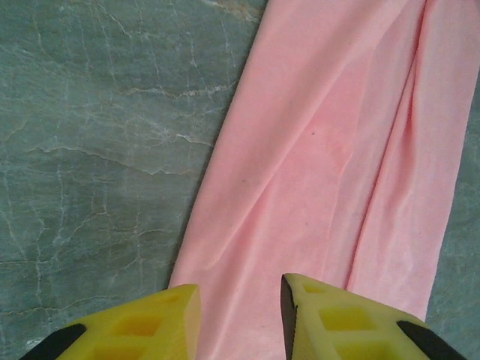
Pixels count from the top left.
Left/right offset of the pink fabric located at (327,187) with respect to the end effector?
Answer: Right by 0.062 meters.
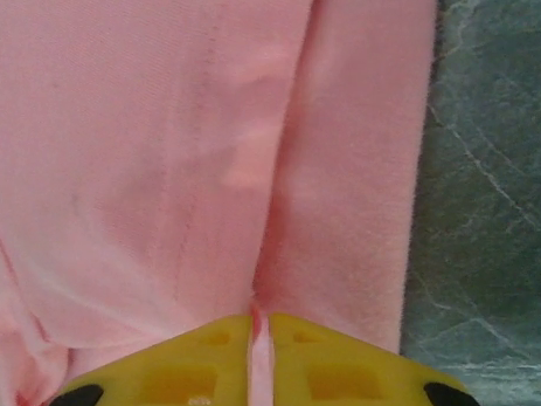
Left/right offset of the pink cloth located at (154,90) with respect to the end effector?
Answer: Left by 0.027 meters.
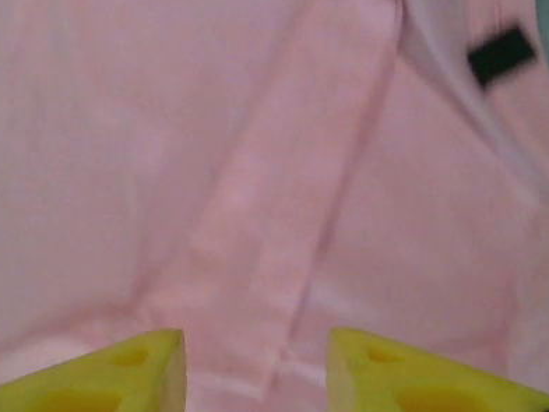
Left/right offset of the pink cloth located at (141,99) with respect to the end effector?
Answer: Left by 0.055 meters.
